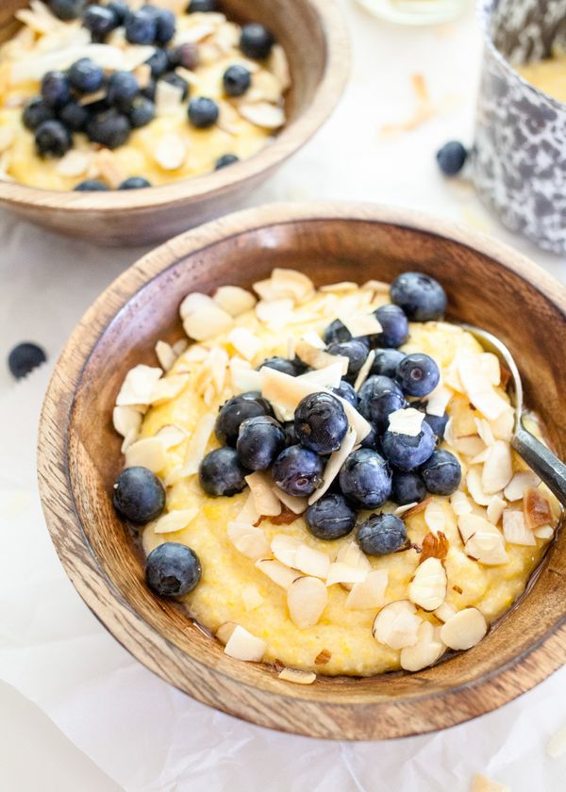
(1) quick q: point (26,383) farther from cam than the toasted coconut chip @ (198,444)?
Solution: Yep
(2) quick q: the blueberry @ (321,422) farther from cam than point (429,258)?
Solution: Nope
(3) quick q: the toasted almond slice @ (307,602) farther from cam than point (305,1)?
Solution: Nope
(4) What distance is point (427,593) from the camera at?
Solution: 31.0 centimetres
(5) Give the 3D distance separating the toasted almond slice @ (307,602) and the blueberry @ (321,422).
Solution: 4.5 centimetres
